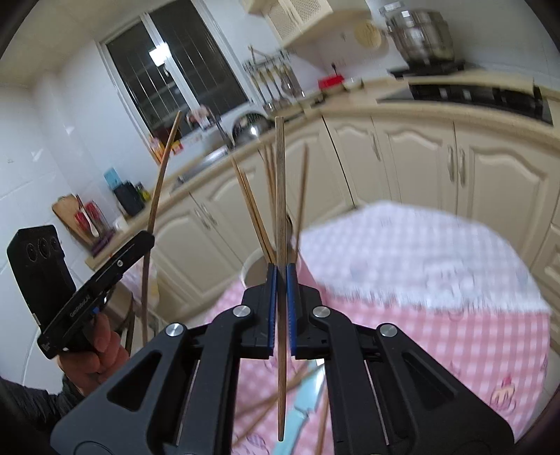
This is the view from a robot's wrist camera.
Can you measure the surface at (419, 243) to the surface at (342, 194) in mm? Tell me briefly.
Around 1167 mm, point to point.
Between the surface at (217, 135) and the surface at (384, 306), which is nearer the lens? Answer in a sentence.
The nearer one is the surface at (384, 306).
depth of the surface at (308, 244)
[mm] Tell me briefly.
Roughly 426 mm.
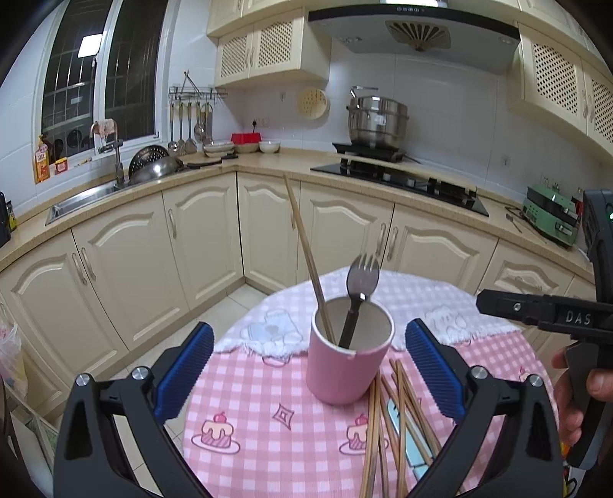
Can you measure the surface at (272, 365) to the surface at (383, 109) in mm? Tell me briefly.
Around 1031 mm, point to point.
Between the surface at (330, 99) and the surface at (383, 109), which is nearer the lens? Answer in a sentence.
The nearer one is the surface at (383, 109).
depth of the surface at (212, 167)
[mm] Tell me briefly.
Roughly 1020 mm.
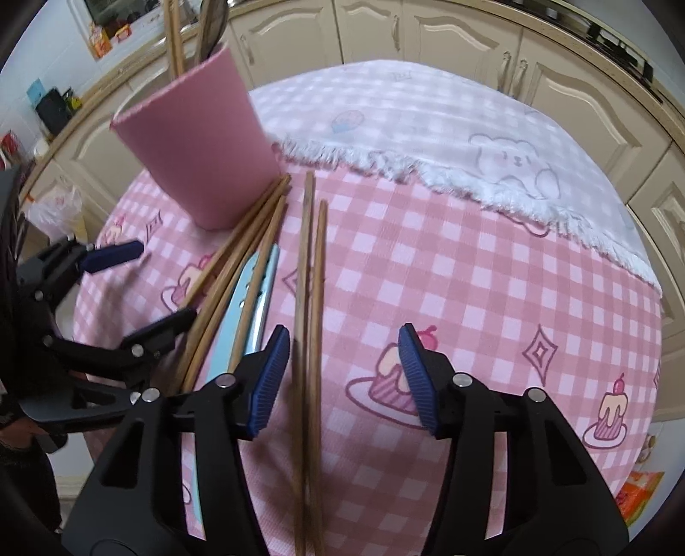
Can you measure the surface at (180, 273) to the surface at (293, 455) in mm? Tell me briefly.
Around 144 mm, point to point.
Between the surface at (293, 455) and the surface at (483, 119), which is nearer the lens? Answer in a sentence.
The nearer one is the surface at (293, 455).
depth of the surface at (259, 267)
[mm] Tell me briefly.
Roughly 151 mm.
